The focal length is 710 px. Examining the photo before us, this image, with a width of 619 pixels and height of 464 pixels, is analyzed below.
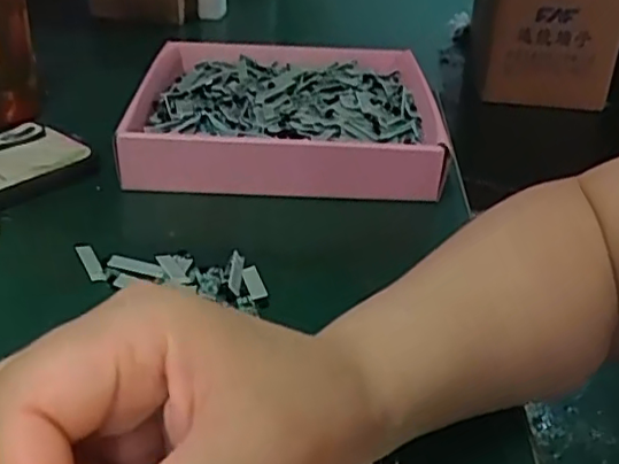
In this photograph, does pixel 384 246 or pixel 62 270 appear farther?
pixel 384 246

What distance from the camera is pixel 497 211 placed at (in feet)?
1.097

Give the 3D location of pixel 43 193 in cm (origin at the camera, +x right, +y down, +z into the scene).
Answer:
(-17.0, -2.5, 45.3)

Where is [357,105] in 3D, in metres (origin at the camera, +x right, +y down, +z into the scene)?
(0.037, -0.099, 0.553)

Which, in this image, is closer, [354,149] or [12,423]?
[12,423]

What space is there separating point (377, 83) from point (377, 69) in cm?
2.5

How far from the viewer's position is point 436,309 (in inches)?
9.83

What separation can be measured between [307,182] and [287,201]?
0.72 inches

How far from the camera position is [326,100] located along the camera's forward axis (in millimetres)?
577

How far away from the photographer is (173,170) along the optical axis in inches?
17.97

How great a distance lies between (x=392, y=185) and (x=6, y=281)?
0.801 feet

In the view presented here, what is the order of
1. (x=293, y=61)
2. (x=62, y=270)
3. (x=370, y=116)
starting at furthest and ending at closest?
(x=293, y=61), (x=370, y=116), (x=62, y=270)

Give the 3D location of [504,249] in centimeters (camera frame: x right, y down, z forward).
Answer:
(8.3, 0.8, 30.4)

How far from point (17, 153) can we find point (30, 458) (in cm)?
38.6

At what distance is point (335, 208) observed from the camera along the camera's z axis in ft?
1.547

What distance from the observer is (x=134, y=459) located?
0.590ft

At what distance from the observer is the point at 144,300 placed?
168 millimetres

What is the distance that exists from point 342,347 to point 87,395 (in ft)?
0.252

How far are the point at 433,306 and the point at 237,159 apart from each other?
233 mm

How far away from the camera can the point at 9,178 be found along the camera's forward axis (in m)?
0.457

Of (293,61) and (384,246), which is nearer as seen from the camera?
(384,246)

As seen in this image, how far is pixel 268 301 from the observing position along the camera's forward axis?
367 millimetres

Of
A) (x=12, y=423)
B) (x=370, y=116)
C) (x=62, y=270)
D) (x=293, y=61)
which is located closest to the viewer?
(x=12, y=423)
